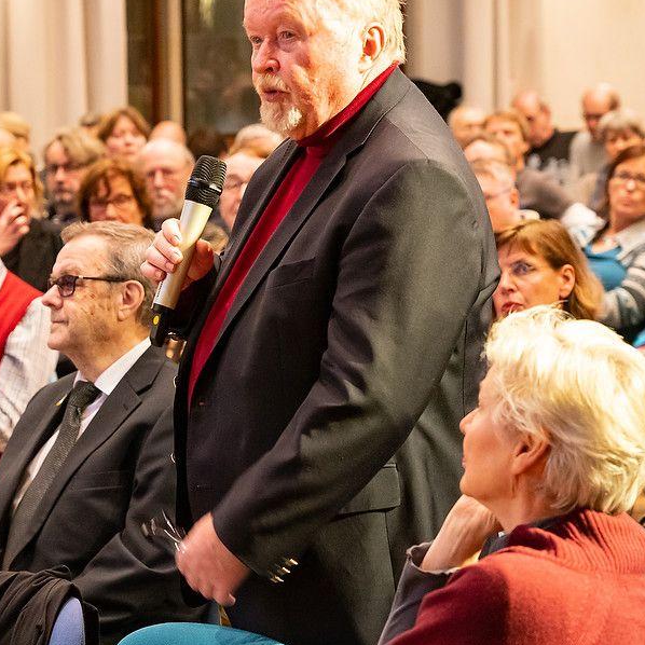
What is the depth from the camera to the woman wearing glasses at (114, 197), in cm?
553.9
